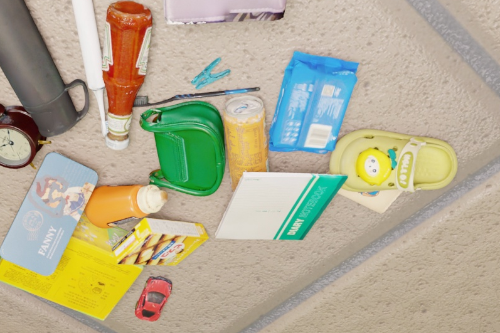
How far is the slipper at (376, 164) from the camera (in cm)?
81.2
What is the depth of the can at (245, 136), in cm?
82.9
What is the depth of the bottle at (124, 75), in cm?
76.9
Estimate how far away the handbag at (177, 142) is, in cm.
82.8
